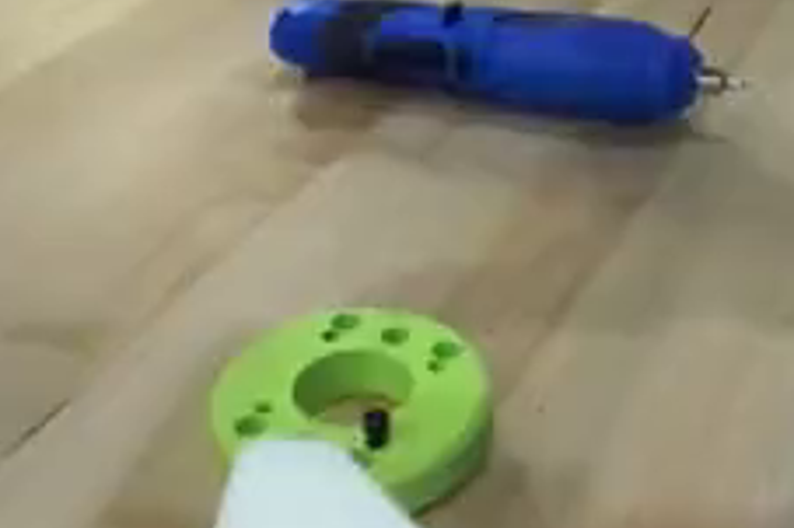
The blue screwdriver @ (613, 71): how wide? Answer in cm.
4.1 centimeters

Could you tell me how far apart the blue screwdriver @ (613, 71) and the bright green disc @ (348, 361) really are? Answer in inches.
8.2 inches

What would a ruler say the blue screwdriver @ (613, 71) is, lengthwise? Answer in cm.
22.5 centimeters

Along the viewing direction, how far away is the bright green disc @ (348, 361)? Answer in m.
0.421 meters

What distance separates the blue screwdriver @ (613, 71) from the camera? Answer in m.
0.564 meters

